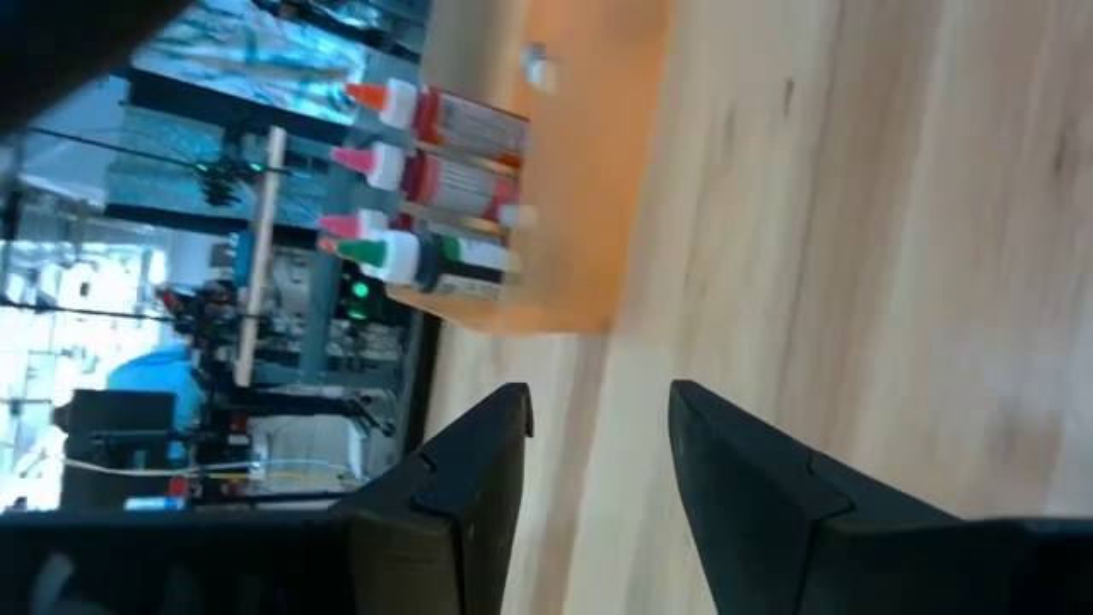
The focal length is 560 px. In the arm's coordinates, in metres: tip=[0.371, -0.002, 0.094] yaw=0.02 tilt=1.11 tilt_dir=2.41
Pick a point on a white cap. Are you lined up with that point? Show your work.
White cap: at (397, 117)
Spot straight below the gripper: (874, 434)
Error right in the image ≈ -0.197 m
Error up in the image ≈ 0.197 m
Image right, in the arm's axes = (cos(yaw), sin(yaw)) = (cos(0.02), sin(0.02)) = (1.000, 0.020)
Image up, in the arm's axes = (-sin(yaw), cos(yaw)) = (-0.020, 1.000)
Move = error right × image right + error up × image up = -0.197 × (1.000, 0.020) + 0.197 × (-0.020, 1.000) = (-0.201, 0.193) m
Goal = tip + move = (0.371, -0.002) + (-0.201, 0.193) = (0.170, 0.191) m
Length of the move = √((-0.201)² + 0.193²) = 0.279 m
Lined up (within 0.02 m)? 0.279 ≥ 0.02, so no
